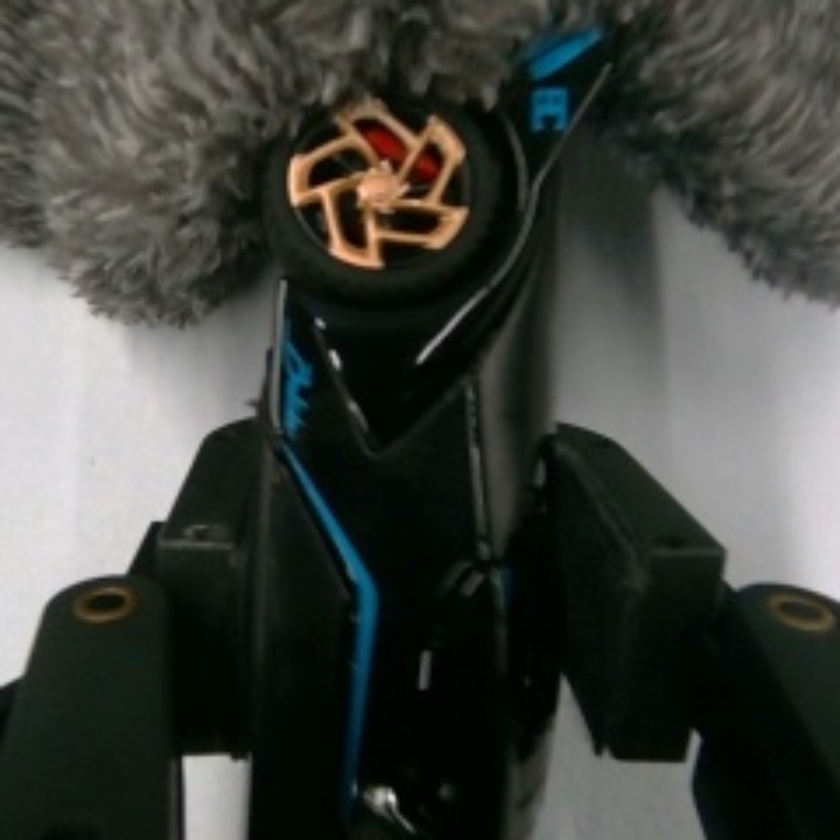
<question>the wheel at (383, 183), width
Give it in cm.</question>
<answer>1.9cm.</answer>
